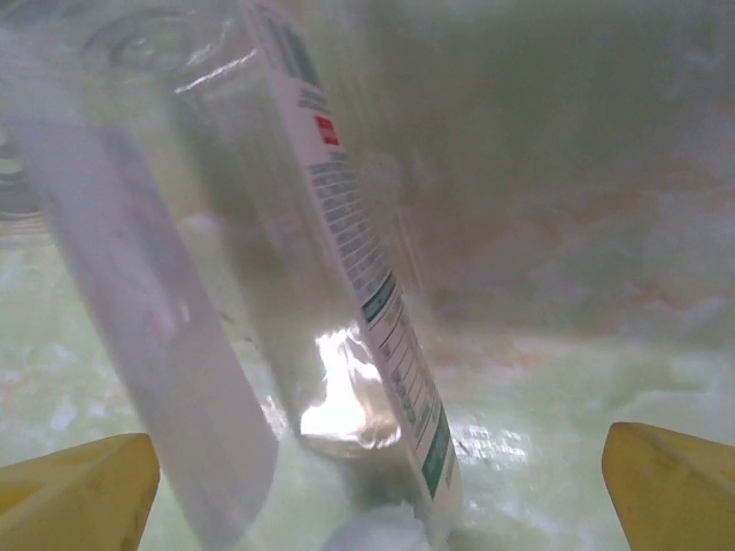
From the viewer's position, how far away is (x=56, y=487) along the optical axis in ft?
0.23

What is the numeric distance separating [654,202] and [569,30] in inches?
2.17

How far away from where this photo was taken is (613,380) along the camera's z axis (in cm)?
13.8

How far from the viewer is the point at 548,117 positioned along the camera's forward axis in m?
0.13

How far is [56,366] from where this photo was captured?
16.0cm

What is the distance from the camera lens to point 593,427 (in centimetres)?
14.0

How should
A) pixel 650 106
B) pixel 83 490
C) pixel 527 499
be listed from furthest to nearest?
pixel 527 499 > pixel 650 106 > pixel 83 490

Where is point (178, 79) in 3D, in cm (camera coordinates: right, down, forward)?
(-6.1, -6.2, 14.1)

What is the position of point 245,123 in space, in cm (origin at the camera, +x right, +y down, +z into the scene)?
(-3.9, -4.8, 14.0)

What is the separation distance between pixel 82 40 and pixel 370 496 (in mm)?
178

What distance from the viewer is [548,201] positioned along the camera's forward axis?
133 mm

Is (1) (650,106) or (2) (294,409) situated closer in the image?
(1) (650,106)

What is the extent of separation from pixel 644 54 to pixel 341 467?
0.515ft

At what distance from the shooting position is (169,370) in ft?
0.50

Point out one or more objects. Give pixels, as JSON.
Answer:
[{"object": "small green-capped bottle", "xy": [345, 287]}]

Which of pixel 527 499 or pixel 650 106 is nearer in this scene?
pixel 650 106

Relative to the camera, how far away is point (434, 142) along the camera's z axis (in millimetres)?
134
